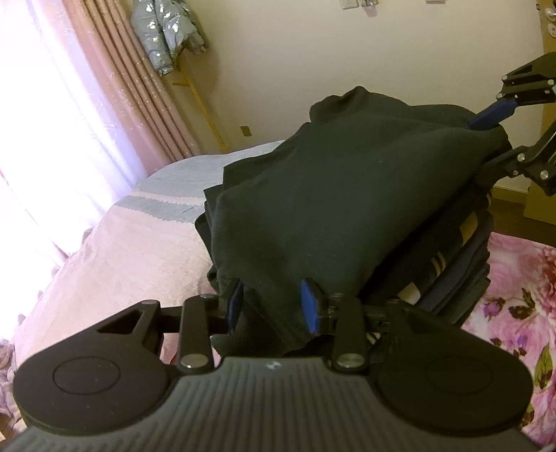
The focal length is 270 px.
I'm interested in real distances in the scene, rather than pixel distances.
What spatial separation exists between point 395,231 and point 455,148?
72 millimetres

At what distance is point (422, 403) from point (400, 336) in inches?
1.08

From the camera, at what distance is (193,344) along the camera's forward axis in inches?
2.73

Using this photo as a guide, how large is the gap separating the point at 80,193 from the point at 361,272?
1.46 meters

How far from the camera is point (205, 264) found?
0.53 m

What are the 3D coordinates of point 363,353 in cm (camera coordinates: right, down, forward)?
(2.3, 3.4, 6.5)

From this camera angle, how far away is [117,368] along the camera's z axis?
0.167 feet

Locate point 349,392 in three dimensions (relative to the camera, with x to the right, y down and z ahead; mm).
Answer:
(15, 35, 49)

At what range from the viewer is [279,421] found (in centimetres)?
4.3

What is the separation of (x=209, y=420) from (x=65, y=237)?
4.871 ft

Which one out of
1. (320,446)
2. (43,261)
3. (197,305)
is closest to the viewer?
(320,446)

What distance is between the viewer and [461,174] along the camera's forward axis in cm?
14.8

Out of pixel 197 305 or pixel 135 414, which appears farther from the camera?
pixel 197 305

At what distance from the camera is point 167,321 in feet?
0.30

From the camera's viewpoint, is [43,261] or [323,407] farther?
[43,261]

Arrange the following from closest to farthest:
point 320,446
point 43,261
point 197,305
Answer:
point 320,446 < point 197,305 < point 43,261

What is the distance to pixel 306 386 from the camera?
52 mm

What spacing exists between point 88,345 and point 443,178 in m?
0.19

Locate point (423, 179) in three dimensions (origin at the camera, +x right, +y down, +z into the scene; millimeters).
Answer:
(89, -28, 149)

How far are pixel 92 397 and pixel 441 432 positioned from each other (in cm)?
7.4

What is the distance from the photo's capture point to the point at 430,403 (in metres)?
0.04

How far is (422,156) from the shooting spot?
151mm
